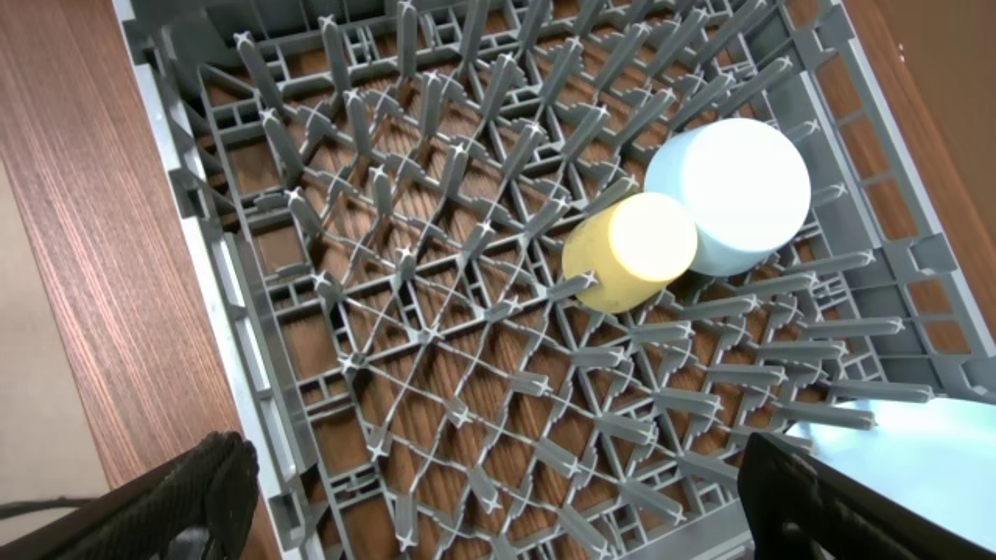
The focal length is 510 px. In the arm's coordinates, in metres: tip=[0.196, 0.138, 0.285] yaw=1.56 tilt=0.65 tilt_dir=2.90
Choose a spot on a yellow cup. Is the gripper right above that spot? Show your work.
Yellow cup: at (634, 241)
Spot straight below the gripper: (431, 394)
Gap right in the image ~ 0.115 m
Gap up in the image ~ 0.096 m
Image right, in the arm's axes = (cos(yaw), sin(yaw)) = (cos(1.56), sin(1.56)) = (0.011, 1.000)
Image up, in the arm's axes = (-sin(yaw), cos(yaw)) = (-1.000, 0.011)
Move = gap right * image right + gap up * image up = 0.115 * (0.011, 1.000) + 0.096 * (-1.000, 0.011) = (-0.095, 0.116) m
Target = tip + move = (0.196, 0.138) + (-0.095, 0.116) = (0.101, 0.254) m
Length of the move = sqrt((-0.095)**2 + 0.116**2) = 0.150 m
Lined up (within 0.02 m)? 0.150 >= 0.02, so no
